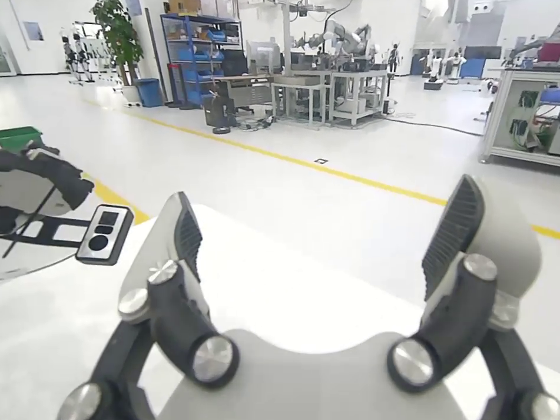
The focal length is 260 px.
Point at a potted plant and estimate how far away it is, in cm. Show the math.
Pixel: (121, 37)
Edges: (110, 50), (137, 39)
Size in the image = √((137 − 110)² + (50 − 39)²) = 29 px
Actual size ≈ 49.7 cm
Distance from the camera = focal length × actual size / size in the image = 260 × 49.7 / 29 = 445.6 cm
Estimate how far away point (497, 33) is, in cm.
533.8
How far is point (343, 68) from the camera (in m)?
3.90
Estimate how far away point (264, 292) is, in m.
0.46
